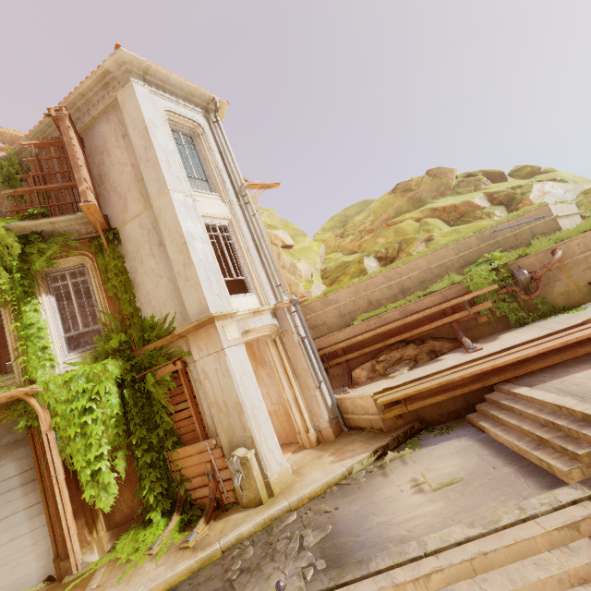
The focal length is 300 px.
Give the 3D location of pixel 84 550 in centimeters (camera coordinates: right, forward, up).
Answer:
(-507, 710, -614)

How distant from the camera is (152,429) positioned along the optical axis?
8.01m

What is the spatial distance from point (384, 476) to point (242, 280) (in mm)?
7831

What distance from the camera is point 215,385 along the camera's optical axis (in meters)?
7.50

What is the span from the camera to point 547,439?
481 centimetres

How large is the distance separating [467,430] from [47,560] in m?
10.4

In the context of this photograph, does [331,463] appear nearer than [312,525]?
No

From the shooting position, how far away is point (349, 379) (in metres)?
10.5

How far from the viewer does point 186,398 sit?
25.9ft

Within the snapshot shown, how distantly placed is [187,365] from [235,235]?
4.62 meters

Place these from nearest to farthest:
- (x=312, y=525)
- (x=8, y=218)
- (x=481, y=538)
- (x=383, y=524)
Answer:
(x=481, y=538)
(x=383, y=524)
(x=312, y=525)
(x=8, y=218)

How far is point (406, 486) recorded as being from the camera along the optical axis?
5.61 m

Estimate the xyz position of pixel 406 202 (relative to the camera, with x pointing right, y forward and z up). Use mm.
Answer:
(8584, 22797, 7160)

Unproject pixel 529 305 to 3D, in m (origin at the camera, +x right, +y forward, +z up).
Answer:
(7.41, 9.36, -0.31)

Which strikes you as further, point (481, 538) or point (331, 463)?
point (331, 463)

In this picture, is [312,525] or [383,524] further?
[312,525]

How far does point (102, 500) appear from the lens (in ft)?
24.0

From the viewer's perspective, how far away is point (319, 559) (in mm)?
4578

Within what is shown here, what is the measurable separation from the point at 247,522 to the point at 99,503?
13.3 ft

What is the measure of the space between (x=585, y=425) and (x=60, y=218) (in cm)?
1271

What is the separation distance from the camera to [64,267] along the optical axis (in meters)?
9.01

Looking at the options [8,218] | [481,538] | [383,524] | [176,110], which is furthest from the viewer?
[176,110]

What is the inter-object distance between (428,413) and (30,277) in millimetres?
11606
